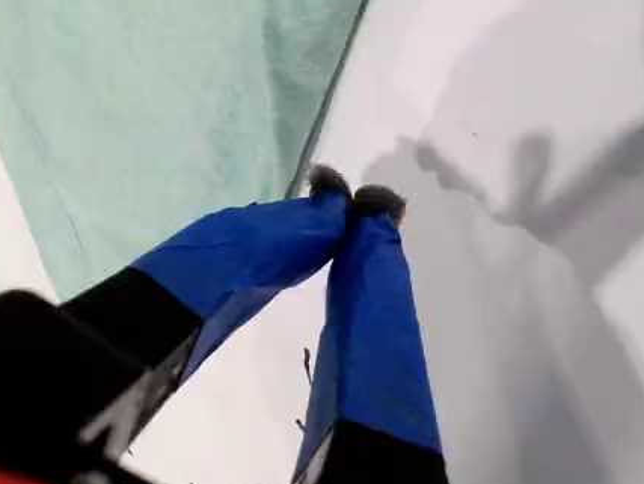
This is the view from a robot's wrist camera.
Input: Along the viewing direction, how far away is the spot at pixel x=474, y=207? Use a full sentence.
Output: The estimated depth of the spot at pixel x=474, y=207 from the camera is 19.2 centimeters.
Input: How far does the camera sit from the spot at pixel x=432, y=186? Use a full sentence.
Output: Seen from the camera, the spot at pixel x=432, y=186 lies at a depth of 20.0 centimeters.
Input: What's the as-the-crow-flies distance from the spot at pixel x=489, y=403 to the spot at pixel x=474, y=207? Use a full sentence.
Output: The spot at pixel x=489, y=403 and the spot at pixel x=474, y=207 sit about 5.3 centimeters from each other.
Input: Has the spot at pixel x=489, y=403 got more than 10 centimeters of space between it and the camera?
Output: yes
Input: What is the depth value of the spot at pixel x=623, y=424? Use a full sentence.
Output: In camera coordinates, the spot at pixel x=623, y=424 has a depth of 17.1 centimeters.
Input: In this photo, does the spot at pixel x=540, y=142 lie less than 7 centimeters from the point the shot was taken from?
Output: no
